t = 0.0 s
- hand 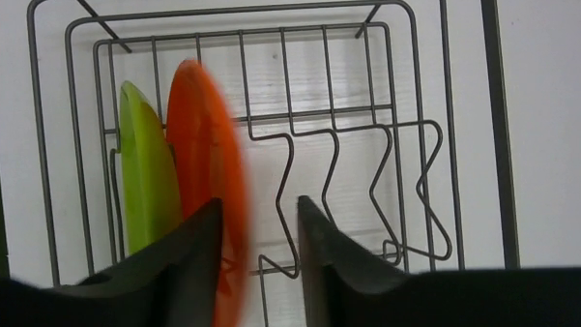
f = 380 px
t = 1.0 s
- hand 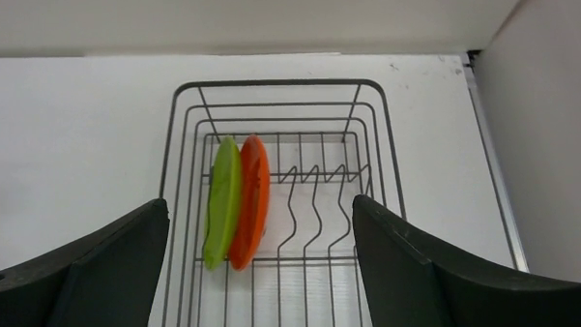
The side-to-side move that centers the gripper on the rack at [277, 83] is 12 mm to the right.
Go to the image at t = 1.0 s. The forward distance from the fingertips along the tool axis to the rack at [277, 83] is 276 mm.
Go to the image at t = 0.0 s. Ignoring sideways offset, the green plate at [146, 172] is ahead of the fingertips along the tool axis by 11 mm.
